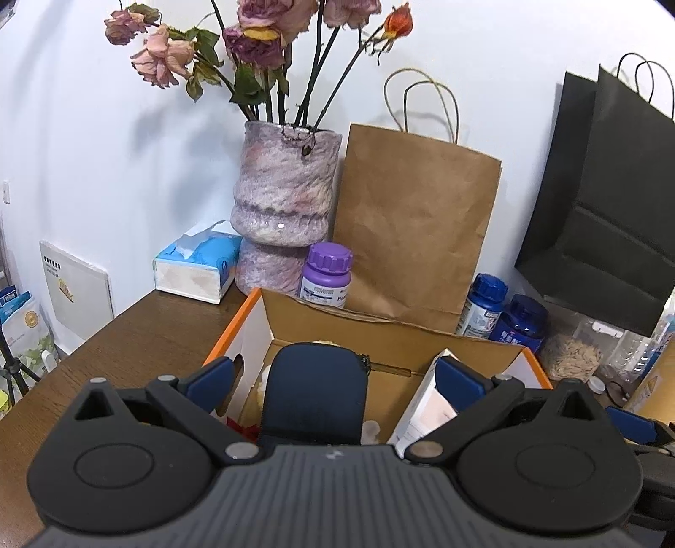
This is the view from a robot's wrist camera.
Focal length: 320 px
[request] Tell me if the vase at (284, 185) would slide into a 6 cm opening without touching the sides. Write 1 for yes and 0 for no.
[reply] 0
[request] What depth would a depth sensor at the camera report for the vase at (284, 185) (centimetres)? A rough figure will do.
[reply] 34 cm
[request] Please give distance of the cardboard box at (273, 320) from the vase at (284, 185). [centimetres] A rough figure will do.
[reply] 15 cm
[request] How far away does the cardboard box at (273, 320) sit from the point where this was shot (centimetres)? A rough figure will do.
[reply] 34 cm
